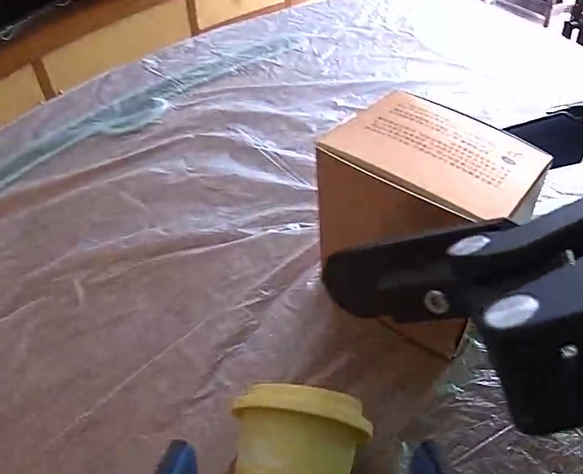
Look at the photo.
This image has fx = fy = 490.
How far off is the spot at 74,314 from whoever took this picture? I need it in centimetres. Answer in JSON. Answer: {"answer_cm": 17.7}
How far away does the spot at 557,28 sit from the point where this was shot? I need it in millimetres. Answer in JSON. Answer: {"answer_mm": 2440}
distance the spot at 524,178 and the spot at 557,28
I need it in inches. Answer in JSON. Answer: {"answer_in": 120.7}
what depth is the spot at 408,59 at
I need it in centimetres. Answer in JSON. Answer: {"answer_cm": 32.1}
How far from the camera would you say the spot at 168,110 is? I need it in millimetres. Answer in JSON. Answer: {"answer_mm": 281}
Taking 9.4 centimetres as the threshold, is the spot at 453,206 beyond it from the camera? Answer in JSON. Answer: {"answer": true}
